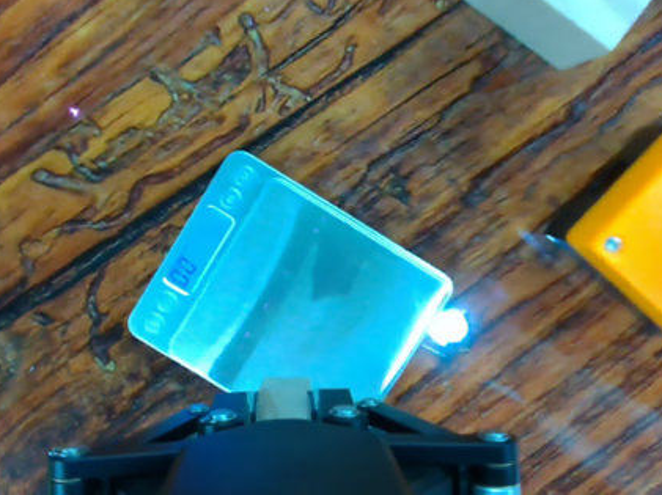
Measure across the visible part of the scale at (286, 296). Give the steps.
Real size ~ 12.3 cm
Edges: (179, 237), (399, 371)
Apparent size = sqrt((399 - 179)**2 + (371 - 237)**2) = 258 px
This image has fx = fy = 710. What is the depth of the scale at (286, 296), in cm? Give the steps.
Depth = focal length * real size / apparent size = 710 * 12.3 / 258 = 33.8 cm
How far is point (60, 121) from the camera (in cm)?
34.3
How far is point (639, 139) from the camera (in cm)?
33.4
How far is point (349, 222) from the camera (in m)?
0.332
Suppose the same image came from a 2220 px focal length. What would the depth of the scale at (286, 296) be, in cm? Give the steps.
Depth = focal length * real size / apparent size = 2220 * 12.3 / 258 = 105.8 cm
